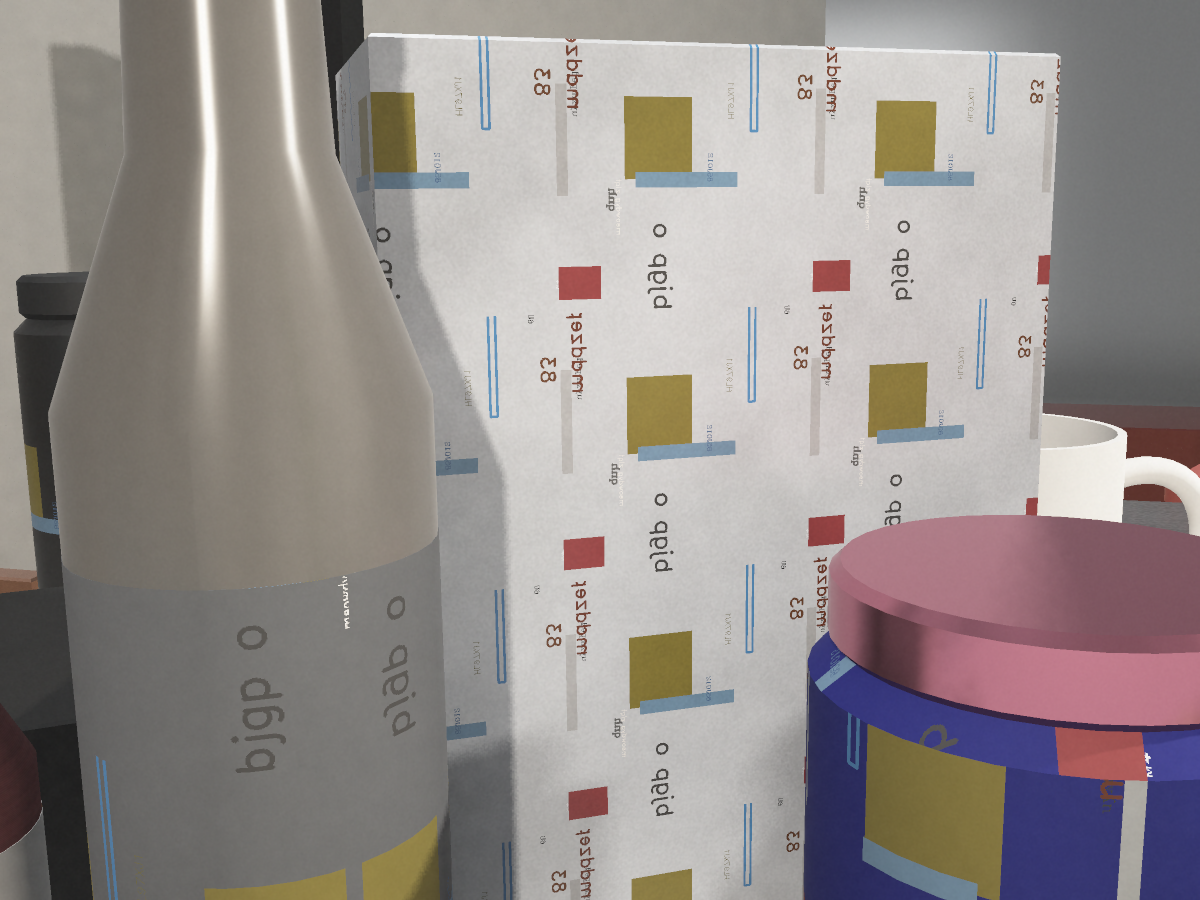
(1) For this image, determine the depth of the box at (688, 405). Answer in inches. Leave out the unit.
Solution: 10.6
(2) Point (199, 76) is less than 10 inches from camera, true? (yes/no)
Solution: Yes.
(3) In this picture, how far from the camera is point (102, 507)? Answer in inches. Leave out the unit.
Solution: 7.1
(4) Checking: how far is point (830, 857) from my camera right now? Answer in inches. Leave out the unit.
Solution: 8.5
(5) From where this photo was taken, how far away is point (588, 350)? Answer in inches. Leave out the unit.
Solution: 10.2
(6) When you look at this picture and think about how far things are from the camera, which would you say is nearer, point (1161, 468) or point (479, 498)?
Solution: point (479, 498)
(7) Depth estimate for point (34, 740), please. Answer in inches. Leave out the unit.
Solution: 11.4
